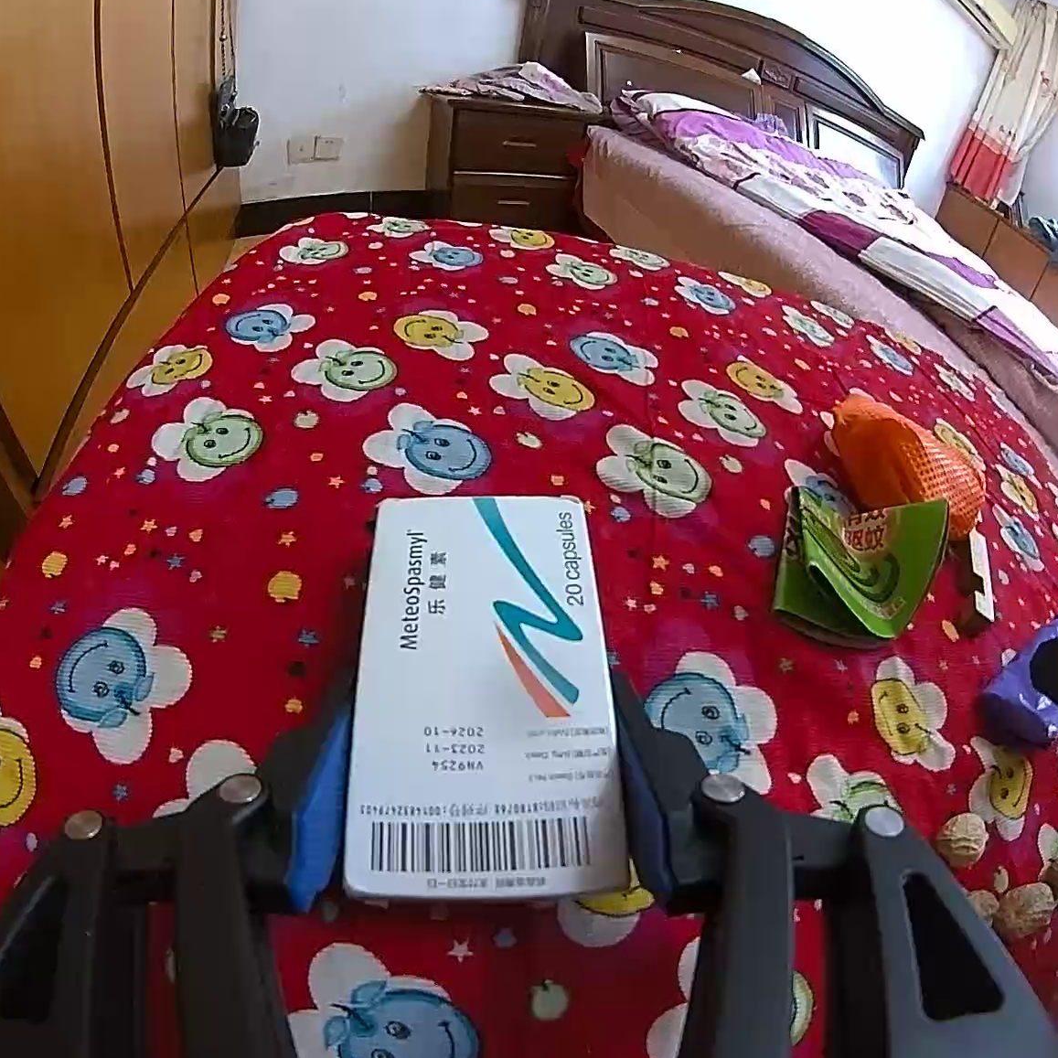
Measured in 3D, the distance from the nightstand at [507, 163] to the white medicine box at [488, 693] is 169 cm.
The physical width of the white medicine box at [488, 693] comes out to 5 cm.
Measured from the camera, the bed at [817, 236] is 91 cm away.
